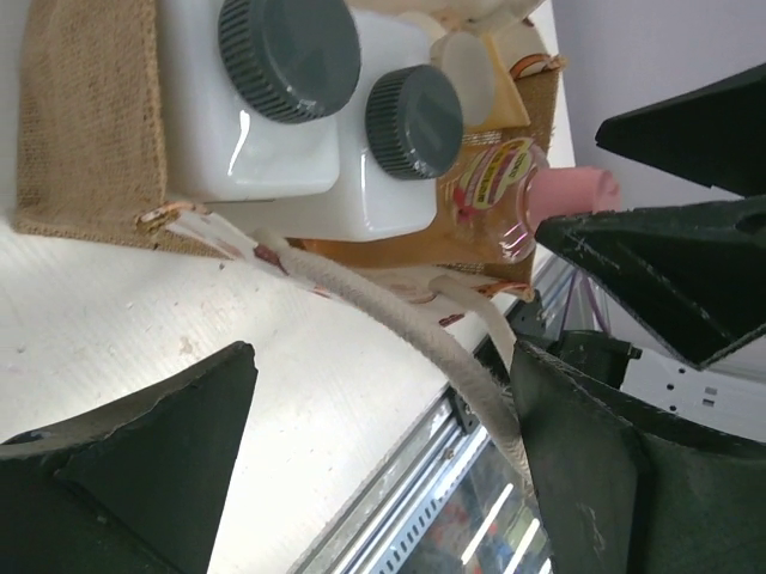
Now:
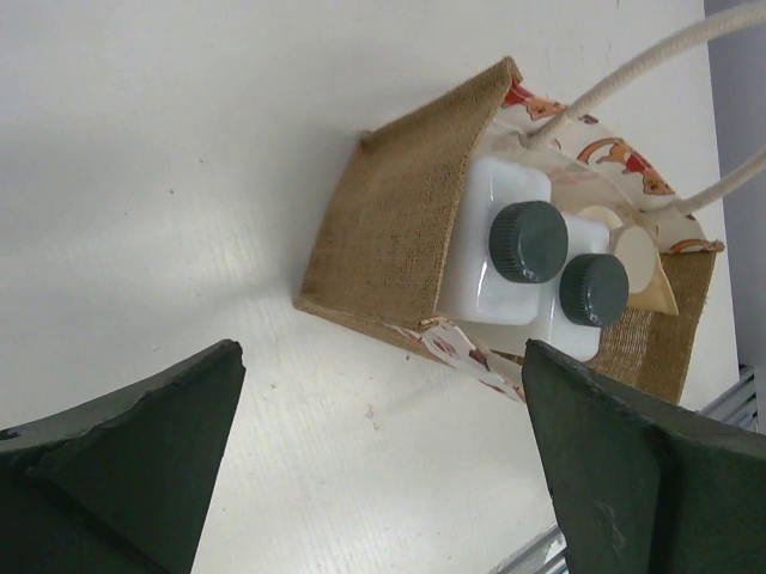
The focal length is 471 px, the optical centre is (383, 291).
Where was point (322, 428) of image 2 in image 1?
[122, 383]
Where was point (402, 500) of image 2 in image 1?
[259, 431]
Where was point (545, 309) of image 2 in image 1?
[350, 162]
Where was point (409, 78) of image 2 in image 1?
out of view
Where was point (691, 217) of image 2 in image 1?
[528, 21]
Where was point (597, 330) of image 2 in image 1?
[431, 183]
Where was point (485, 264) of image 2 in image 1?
[229, 99]
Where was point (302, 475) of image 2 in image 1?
hidden
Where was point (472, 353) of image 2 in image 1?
[256, 251]
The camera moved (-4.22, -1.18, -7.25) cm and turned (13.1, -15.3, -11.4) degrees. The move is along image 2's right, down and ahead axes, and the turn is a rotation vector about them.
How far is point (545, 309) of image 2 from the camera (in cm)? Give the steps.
Same point in image 1: (350, 162)
Lens distortion: small
With the camera's turn undone = (350, 162) rotated by (-13.1, 15.3, 11.4) degrees = (491, 280)
Shift in x = 491 − 545 = -54 px
Pixels from centre = 491 − 383 = 108 px
Depth = (focal length × move right − pixels from centre × move ahead) / shift = (471 × (-4.22) − 108 × (-7.25)) / (-54) = (-1987.62 − (-783)) / (-54) = -1204.62 / (-54) = 22.3 cm
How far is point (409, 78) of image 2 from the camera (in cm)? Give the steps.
Same point in image 1: out of view, so can't triangulate
Estimated depth ≈ 36.4 cm
